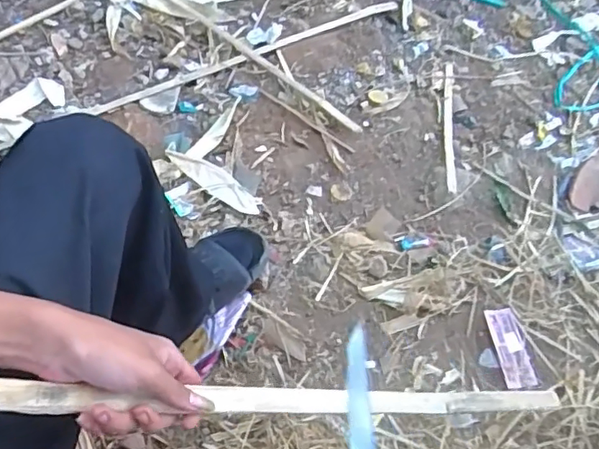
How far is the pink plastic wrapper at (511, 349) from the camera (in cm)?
90.4
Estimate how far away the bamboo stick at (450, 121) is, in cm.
107.3
